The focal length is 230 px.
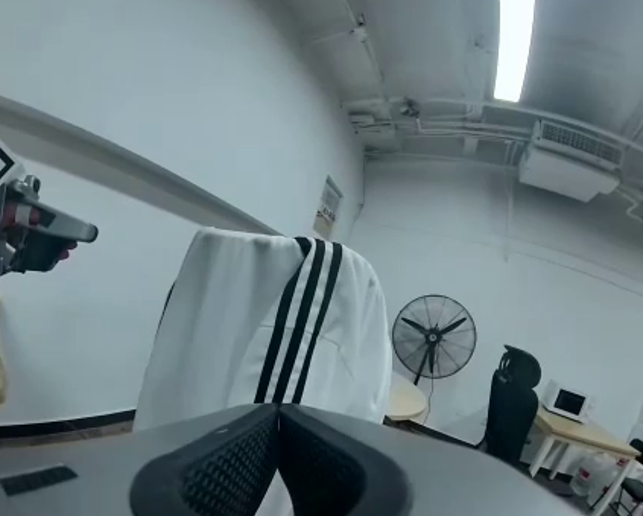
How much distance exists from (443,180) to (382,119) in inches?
39.28

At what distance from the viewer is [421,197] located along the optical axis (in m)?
2.719

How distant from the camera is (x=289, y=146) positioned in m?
1.685

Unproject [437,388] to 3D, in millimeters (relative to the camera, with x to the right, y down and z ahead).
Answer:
(1272, 1333, 2127)

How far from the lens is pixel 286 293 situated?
0.220 metres

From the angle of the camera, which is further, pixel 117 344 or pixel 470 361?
pixel 470 361

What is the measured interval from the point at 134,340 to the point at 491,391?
2.093 meters

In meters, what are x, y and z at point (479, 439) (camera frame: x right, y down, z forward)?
(1.763, 1.807, 1.795)

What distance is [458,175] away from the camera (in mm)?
2590

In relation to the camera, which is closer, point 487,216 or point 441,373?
point 441,373

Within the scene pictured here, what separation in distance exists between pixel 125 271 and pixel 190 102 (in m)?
0.926

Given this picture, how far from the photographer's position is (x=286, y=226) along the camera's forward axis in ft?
5.928

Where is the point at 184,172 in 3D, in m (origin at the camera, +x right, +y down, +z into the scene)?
(-0.664, -0.447, 1.014)

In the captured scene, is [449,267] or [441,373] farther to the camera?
[449,267]

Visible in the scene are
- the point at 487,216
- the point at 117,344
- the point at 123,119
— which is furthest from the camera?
the point at 487,216

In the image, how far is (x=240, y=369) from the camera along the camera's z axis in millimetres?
213

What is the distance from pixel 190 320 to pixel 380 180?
3079 mm

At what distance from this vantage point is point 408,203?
2.774m

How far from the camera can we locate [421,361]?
2084mm

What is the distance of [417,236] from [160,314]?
102.53 inches

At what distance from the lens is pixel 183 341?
0.829 ft

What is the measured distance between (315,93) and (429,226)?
5.933 feet

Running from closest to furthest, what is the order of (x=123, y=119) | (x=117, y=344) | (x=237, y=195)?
(x=123, y=119) < (x=117, y=344) < (x=237, y=195)
